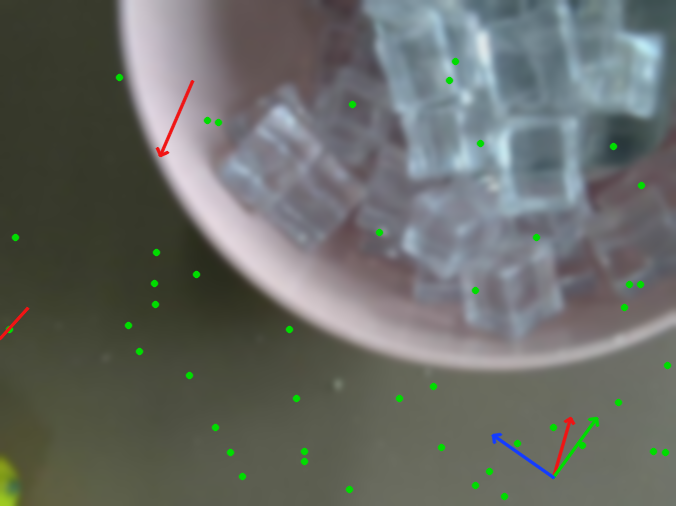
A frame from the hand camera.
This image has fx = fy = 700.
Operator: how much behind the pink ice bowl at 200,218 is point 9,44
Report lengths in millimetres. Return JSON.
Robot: {"estimate_mm": 114}
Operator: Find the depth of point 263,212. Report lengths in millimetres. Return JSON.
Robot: {"estimate_mm": 222}
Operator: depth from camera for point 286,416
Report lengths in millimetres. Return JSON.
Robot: {"estimate_mm": 293}
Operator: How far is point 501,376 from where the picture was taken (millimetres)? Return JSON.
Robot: {"estimate_mm": 281}
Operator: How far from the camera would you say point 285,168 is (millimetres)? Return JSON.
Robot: {"estimate_mm": 213}
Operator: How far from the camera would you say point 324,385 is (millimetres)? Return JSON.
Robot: {"estimate_mm": 291}
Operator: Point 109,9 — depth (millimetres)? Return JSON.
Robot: {"estimate_mm": 302}
